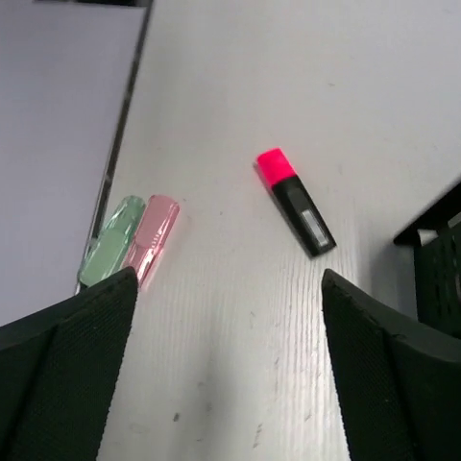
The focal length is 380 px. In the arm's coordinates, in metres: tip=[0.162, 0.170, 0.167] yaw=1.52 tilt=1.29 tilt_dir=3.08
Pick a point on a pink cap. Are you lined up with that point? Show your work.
Pink cap: at (276, 168)
Spot straight below the gripper: (225, 336)
Error right in the picture ≈ 0.042 m
Error up in the picture ≈ 0.143 m
Picture right, in the arm's axes = (cos(yaw), sin(yaw)) = (cos(1.52), sin(1.52)) = (0.051, 0.999)
Picture up, in the arm's axes = (-sin(yaw), cos(yaw)) = (-0.999, 0.051)
Move = error right × picture right + error up × picture up = 0.042 × (0.051, 0.999) + 0.143 × (-0.999, 0.051) = (-0.141, 0.049) m
Goal = tip + move = (0.162, 0.170) + (-0.141, 0.049) = (0.021, 0.219) m
Distance to move = √((-0.141)² + 0.049²) = 0.149 m
Lined up (within 0.02 m)? 0.149 ≥ 0.02, so no
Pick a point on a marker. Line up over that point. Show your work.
Marker: at (293, 197)
Spot straight below the gripper: (225, 336)
Error right in the picture ≈ 0.056 m
Error up in the picture ≈ 0.115 m
Picture right, in the arm's axes = (cos(yaw), sin(yaw)) = (cos(1.52), sin(1.52)) = (0.051, 0.999)
Picture up, in the arm's axes = (-sin(yaw), cos(yaw)) = (-0.999, 0.051)
Move = error right × picture right + error up × picture up = 0.056 × (0.051, 0.999) + 0.115 × (-0.999, 0.051) = (-0.112, 0.062) m
Goal = tip + move = (0.162, 0.170) + (-0.112, 0.062) = (0.050, 0.232) m
Distance to move = √((-0.112)² + 0.062²) = 0.128 m
Lined up before the move (within 0.02 m)? 0.128 ≥ 0.02, so no
